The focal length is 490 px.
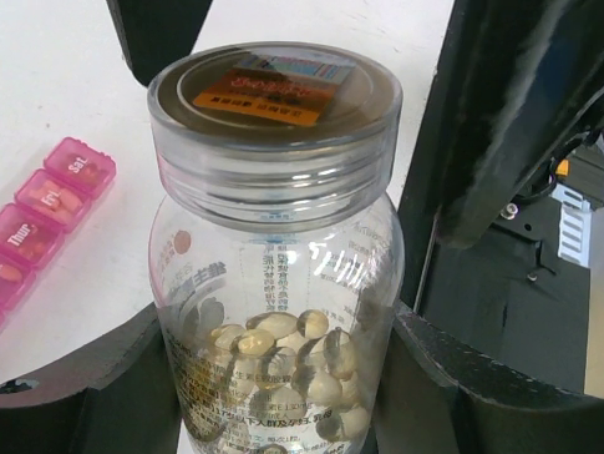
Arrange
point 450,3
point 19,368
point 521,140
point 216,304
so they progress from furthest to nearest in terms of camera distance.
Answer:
1. point 450,3
2. point 19,368
3. point 216,304
4. point 521,140

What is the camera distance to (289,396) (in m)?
0.093

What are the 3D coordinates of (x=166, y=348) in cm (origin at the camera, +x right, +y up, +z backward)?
(-3.1, -2.7, -10.8)

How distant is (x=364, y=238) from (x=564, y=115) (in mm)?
35

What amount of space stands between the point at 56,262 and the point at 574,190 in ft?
1.377

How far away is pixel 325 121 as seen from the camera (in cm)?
6.7

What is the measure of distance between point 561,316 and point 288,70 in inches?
14.43

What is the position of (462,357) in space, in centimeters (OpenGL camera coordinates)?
(2.9, -2.4, -9.0)

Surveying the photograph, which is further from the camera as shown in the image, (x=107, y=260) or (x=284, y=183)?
(x=107, y=260)

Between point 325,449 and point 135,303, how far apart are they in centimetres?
22.6

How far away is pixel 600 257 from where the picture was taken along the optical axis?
412mm

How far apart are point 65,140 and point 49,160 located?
17mm

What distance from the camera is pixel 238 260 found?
8.0cm

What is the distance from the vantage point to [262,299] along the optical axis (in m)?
0.083

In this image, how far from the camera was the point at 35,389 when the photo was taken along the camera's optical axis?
6.9cm

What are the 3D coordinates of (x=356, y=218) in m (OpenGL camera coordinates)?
(0.009, 0.001, -0.080)

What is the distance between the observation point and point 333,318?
8.7 centimetres

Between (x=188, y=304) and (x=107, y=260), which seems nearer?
(x=188, y=304)

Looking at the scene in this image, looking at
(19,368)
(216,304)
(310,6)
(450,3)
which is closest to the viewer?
(216,304)

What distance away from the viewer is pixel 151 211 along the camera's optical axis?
0.330 metres

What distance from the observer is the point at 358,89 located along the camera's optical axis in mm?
75
